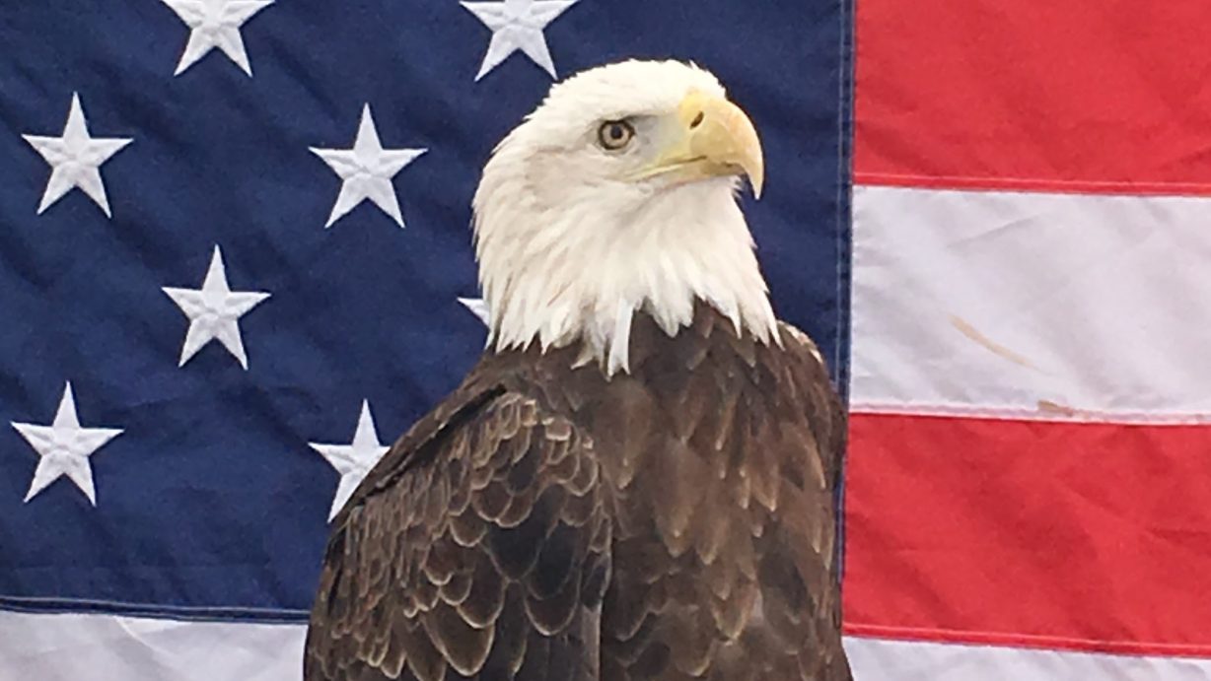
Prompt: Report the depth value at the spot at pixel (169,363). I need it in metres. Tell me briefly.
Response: Maybe 1.24 meters.

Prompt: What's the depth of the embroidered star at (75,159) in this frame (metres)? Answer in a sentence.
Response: The camera is 1.23 meters from the embroidered star at (75,159).

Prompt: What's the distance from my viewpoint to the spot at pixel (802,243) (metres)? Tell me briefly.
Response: About 1.21 meters.

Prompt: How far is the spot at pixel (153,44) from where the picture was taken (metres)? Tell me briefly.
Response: About 1.22 meters from the camera.

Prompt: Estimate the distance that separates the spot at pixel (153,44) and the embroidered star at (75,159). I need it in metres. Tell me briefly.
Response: Around 0.08 meters, point to point.

